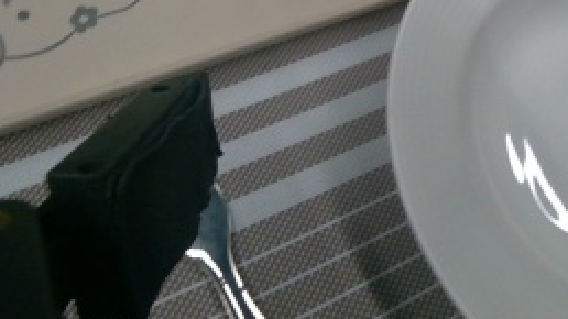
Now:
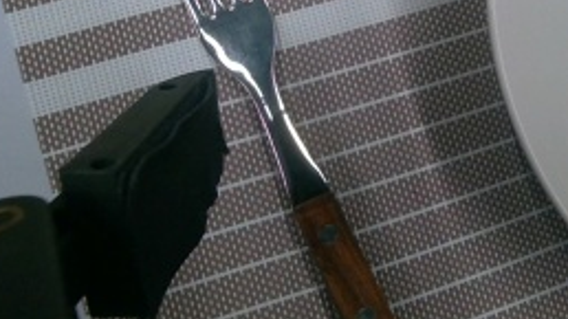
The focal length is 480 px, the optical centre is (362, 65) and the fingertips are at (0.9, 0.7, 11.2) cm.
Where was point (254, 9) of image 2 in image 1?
[210, 200]
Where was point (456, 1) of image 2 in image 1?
[378, 167]
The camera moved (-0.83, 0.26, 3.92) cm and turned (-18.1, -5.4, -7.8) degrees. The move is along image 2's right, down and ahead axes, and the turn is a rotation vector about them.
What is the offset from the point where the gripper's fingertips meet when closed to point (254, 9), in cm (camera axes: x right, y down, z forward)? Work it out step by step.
In image 1: (210, 200)
Lens distortion: small
With the camera's turn undone = (210, 200) rotated by (18.1, 5.4, 7.8) degrees = (257, 26)
Shift in y = 26 − 9 = 17 px
Pixels from centre = 26 − 65 = -39 px
Depth = (focal length × move down − pixels from centre × move ahead) ÷ shift = (480 × 0.26 − (-39) × 3.92) ÷ 17 = (124.8 − (-152.88)) ÷ 17 = 277.68 ÷ 17 = 16.3 cm
Right of the camera = (x − centre x) × depth ÷ focal length = (254 − 362) × 16.3 ÷ 480 = -3.7 cm
Down from the camera = (y − centre y) × depth ÷ focal length = (9 − 65) × 16.3 ÷ 480 = -1.9 cm
Offset = (right, down, depth) − fingertips = (-3.7, -1.9, 16.3) − (0.9, 0.7, 11.2) = (-4.6, -2.6, 5.1) cm
Between the fingers? no
